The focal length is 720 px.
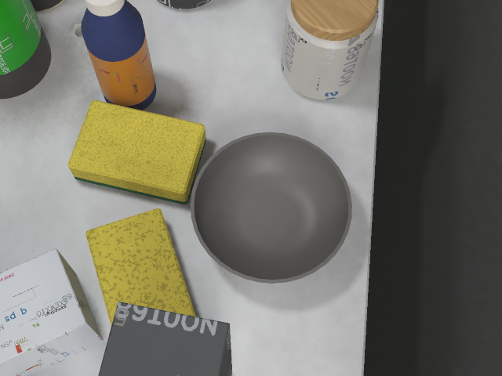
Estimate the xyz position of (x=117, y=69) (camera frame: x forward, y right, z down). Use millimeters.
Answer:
(599, -112, -99)

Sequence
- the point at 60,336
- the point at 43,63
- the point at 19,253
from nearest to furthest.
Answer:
the point at 60,336 → the point at 19,253 → the point at 43,63

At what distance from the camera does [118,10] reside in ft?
1.800

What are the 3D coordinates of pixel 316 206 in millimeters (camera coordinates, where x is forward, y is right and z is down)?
(631, 58, 16)

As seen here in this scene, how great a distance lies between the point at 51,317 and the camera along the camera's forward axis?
0.523 metres

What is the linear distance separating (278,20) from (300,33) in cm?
12.2

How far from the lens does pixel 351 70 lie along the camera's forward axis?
636mm

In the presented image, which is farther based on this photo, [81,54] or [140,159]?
[81,54]

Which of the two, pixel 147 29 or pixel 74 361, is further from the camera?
pixel 147 29

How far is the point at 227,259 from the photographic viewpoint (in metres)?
0.600

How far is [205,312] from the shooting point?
23.71 inches

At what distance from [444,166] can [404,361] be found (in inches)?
8.84

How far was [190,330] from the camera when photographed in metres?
0.398

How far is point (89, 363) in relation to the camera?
585mm

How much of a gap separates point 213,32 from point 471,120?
26.2cm

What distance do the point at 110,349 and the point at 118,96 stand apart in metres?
0.306

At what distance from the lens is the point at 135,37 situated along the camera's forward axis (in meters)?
0.577
